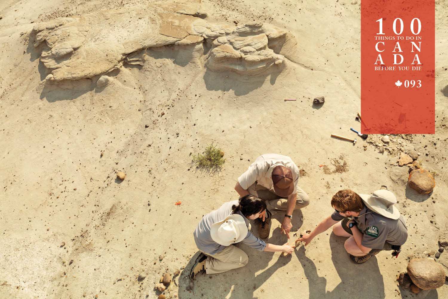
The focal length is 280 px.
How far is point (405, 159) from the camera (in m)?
4.980
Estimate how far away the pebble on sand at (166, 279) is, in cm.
418.8
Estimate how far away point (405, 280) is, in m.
3.938
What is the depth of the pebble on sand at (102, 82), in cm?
639.5
